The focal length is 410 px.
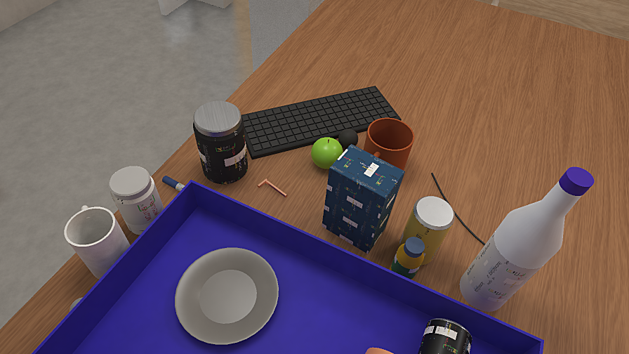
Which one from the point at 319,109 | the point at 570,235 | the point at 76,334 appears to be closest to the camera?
the point at 76,334

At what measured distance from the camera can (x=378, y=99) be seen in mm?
981

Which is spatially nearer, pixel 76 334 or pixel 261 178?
pixel 76 334

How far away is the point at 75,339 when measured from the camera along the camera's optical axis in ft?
1.926

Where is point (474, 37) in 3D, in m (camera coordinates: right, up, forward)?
(0.477, 0.414, 1.220)

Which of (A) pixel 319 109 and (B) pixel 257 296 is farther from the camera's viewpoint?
(A) pixel 319 109

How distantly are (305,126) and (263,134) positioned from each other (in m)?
0.097

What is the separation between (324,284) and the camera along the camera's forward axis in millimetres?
684

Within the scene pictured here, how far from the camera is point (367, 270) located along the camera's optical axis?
0.651 metres

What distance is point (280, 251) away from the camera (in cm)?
71.9

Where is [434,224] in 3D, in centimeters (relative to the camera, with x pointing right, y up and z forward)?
(18.4, -7.3, 63.1)

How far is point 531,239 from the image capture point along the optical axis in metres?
0.527

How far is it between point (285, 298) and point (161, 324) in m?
0.192

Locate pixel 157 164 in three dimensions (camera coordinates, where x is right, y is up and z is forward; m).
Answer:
(-0.733, 0.061, 1.915)

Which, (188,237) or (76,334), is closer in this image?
(76,334)

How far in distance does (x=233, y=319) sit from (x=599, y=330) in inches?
23.20

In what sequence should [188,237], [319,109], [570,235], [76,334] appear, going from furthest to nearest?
[319,109] > [570,235] > [188,237] > [76,334]

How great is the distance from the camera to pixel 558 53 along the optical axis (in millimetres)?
1192

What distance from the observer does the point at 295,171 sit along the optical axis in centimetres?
84.3

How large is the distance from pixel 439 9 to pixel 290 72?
0.597 m

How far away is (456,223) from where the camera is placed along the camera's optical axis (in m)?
0.783

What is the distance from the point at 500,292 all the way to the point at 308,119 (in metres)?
0.519

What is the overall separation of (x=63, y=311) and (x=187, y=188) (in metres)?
0.264
